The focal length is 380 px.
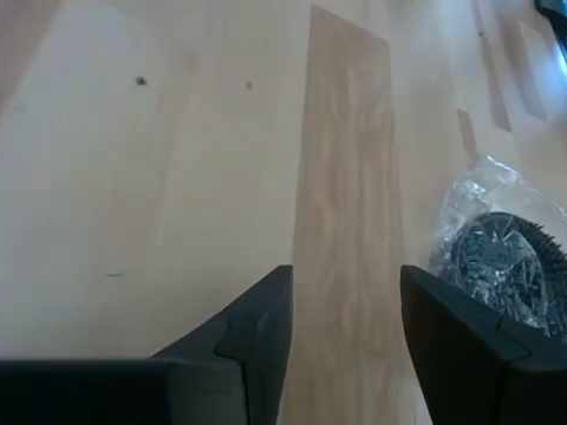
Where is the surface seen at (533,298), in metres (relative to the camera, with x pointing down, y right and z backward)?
(0.036, 0.106, -0.152)

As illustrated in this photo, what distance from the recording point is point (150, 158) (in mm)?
122

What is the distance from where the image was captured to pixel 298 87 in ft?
0.528

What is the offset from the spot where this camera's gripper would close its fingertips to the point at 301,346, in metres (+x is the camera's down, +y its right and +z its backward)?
(0.020, -0.014, -0.007)

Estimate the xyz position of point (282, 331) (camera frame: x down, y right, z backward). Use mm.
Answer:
(26, 0, -84)

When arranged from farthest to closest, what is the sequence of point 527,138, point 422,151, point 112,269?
1. point 527,138
2. point 422,151
3. point 112,269

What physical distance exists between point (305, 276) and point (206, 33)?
10.3cm

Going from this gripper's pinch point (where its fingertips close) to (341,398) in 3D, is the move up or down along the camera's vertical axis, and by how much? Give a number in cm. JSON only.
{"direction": "down", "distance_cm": 3.6}

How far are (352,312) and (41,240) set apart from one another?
9.1cm

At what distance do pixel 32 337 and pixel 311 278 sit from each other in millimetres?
75

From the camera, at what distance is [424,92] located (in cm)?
19.8

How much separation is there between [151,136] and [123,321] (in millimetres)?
58

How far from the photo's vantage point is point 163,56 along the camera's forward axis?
141 millimetres

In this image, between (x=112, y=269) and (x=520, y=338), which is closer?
(x=520, y=338)

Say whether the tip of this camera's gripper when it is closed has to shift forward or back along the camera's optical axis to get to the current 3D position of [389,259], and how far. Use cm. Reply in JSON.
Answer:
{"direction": "forward", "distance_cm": 3.4}

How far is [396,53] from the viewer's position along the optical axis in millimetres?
201

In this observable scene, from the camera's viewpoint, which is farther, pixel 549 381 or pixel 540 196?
pixel 540 196

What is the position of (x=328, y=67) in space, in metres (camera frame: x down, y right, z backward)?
(-0.066, 0.021, -0.175)

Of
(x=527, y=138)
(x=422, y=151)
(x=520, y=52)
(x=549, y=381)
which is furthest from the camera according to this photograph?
(x=520, y=52)

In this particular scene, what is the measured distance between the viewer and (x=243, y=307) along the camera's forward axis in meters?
0.078

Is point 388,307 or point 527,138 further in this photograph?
point 527,138

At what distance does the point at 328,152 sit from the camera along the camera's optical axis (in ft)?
0.501

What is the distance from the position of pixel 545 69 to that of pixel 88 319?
33.7cm

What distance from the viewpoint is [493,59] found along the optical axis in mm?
246

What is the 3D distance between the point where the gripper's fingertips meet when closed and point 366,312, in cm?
2.6

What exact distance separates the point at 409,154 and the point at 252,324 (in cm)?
12.9

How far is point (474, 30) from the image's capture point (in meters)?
0.252
